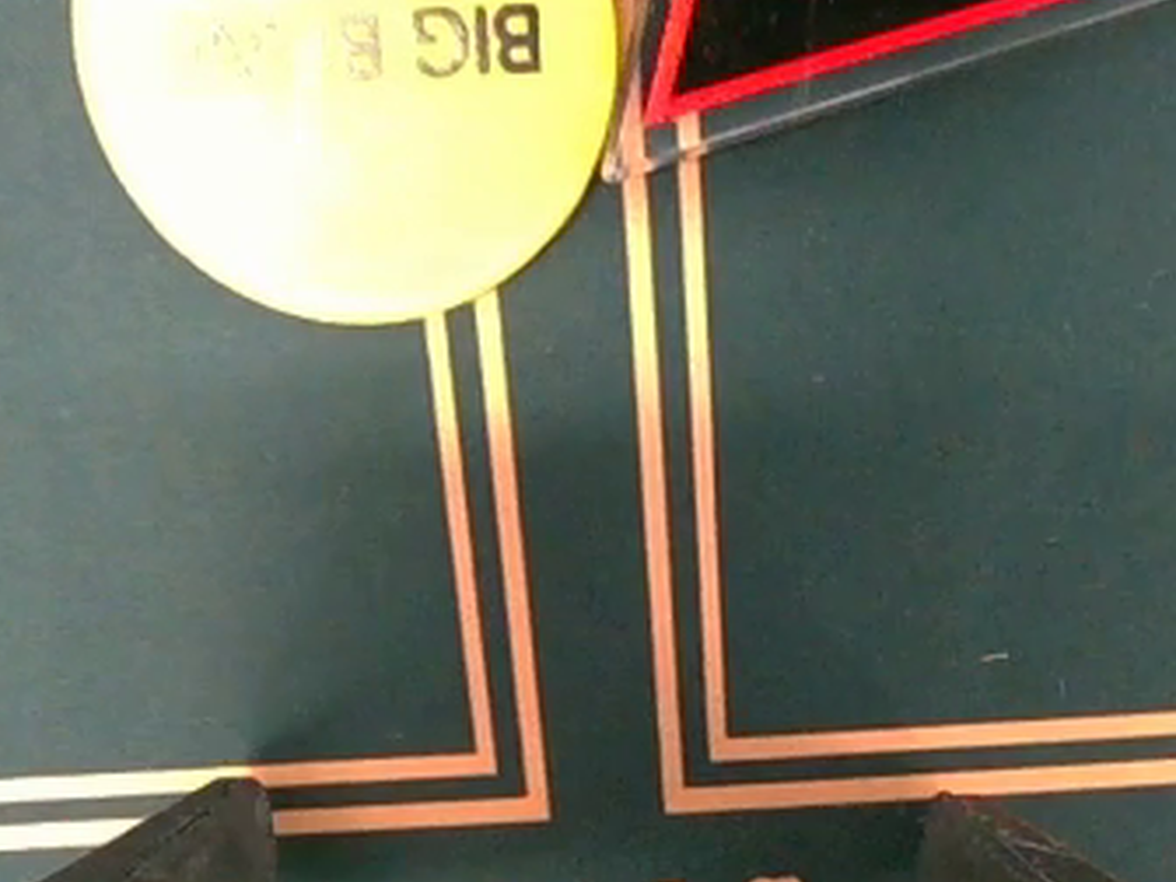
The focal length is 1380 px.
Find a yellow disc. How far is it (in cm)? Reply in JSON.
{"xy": [344, 8], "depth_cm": 12.1}
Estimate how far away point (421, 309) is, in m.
0.132
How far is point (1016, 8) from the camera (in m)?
0.116
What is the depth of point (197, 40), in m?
0.122
